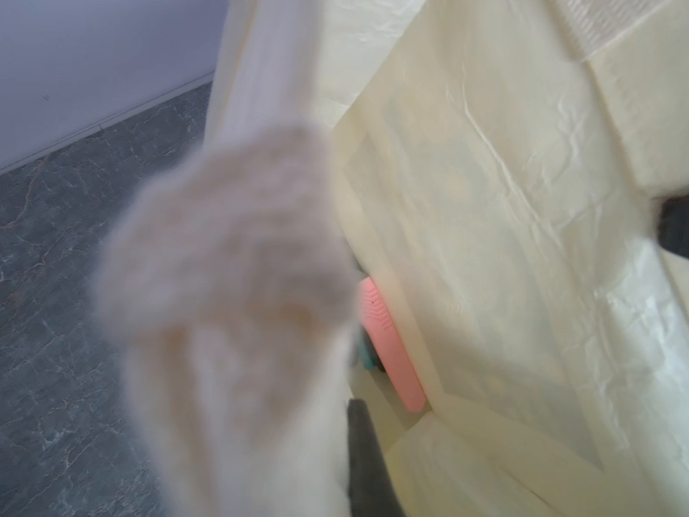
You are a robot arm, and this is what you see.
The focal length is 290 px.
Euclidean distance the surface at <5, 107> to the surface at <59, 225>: 0.136 metres
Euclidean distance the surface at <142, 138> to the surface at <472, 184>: 0.435 metres
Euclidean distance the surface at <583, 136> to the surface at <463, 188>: 0.056 metres
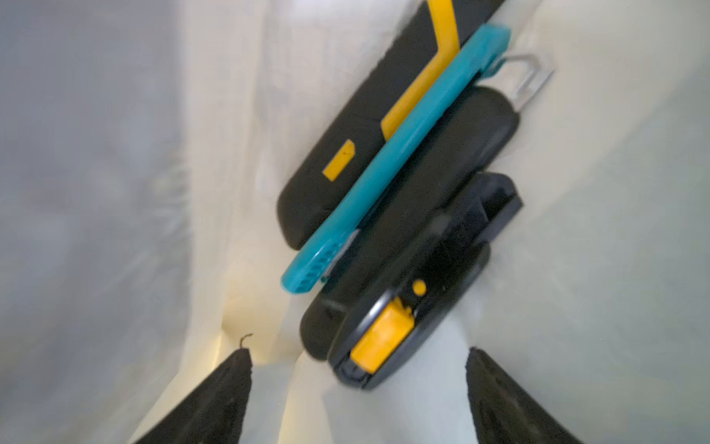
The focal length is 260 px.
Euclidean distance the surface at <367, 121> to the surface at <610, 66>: 0.097 metres
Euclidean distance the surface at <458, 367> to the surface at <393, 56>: 0.148 metres
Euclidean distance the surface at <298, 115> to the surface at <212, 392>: 0.131 metres
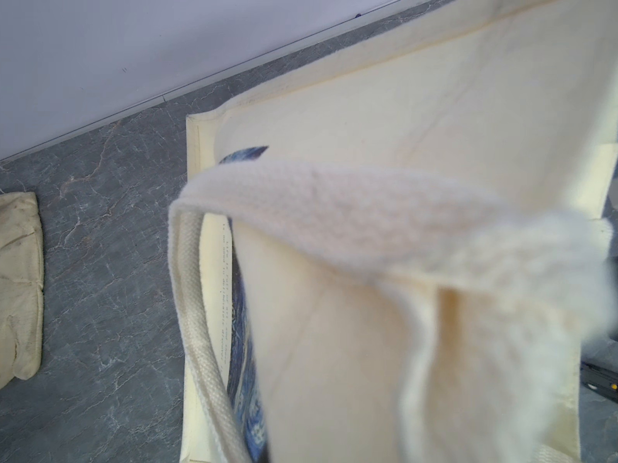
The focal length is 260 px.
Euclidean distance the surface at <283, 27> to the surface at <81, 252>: 0.423 metres
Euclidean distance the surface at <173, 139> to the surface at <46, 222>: 0.218 metres
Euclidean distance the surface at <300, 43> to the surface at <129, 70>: 0.249 metres
